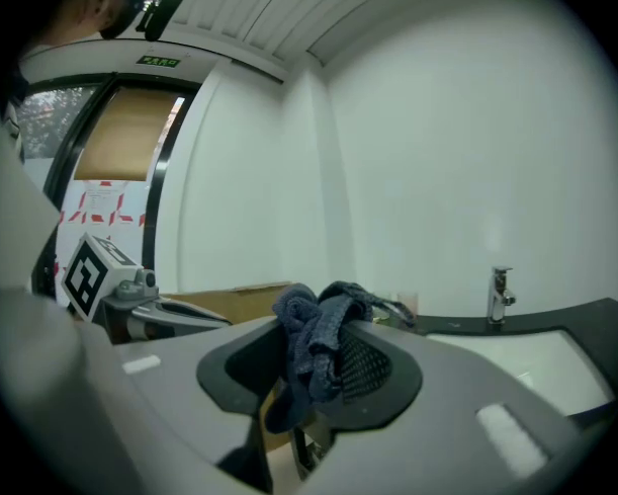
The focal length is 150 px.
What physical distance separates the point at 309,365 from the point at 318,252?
1.758 feet

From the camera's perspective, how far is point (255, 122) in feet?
2.53

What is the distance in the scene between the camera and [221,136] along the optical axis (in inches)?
25.44

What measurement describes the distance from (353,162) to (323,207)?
1.105 feet

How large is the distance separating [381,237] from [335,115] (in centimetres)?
82.5

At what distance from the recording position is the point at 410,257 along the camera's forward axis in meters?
0.52

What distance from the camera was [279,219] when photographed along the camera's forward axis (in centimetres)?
81.0

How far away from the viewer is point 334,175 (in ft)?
2.23

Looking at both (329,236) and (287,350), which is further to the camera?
(329,236)

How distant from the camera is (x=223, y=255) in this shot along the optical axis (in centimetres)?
62.4

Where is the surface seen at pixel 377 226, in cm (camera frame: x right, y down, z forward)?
(29.8, -9.1, 62.4)

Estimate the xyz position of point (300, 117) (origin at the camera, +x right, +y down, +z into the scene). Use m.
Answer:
(-0.049, -0.762, 0.736)

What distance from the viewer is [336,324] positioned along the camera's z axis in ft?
0.30

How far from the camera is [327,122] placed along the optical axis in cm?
72.0

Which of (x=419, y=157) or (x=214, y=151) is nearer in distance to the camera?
(x=419, y=157)

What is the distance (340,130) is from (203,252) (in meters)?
0.97

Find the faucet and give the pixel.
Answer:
(503,291)

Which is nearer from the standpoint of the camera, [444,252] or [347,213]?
[444,252]
